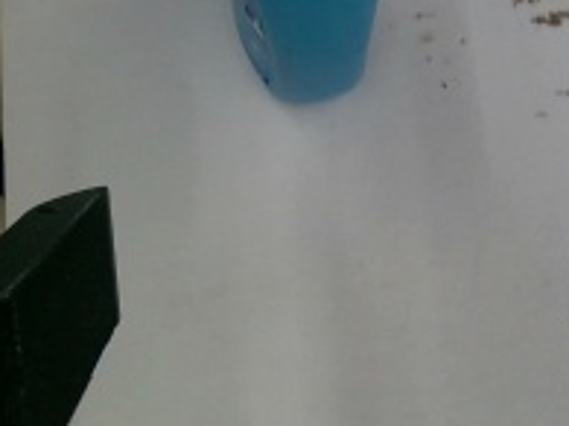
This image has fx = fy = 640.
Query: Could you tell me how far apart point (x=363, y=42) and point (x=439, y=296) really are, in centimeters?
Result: Looks like 10 cm.
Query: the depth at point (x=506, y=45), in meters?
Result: 0.27 m.
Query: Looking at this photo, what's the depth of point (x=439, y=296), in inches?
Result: I'd estimate 10 in.
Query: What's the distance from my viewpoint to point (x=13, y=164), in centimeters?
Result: It's about 27 cm away.
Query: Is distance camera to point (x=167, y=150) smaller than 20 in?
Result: Yes
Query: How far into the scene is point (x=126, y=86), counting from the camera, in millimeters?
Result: I'd estimate 270 mm.
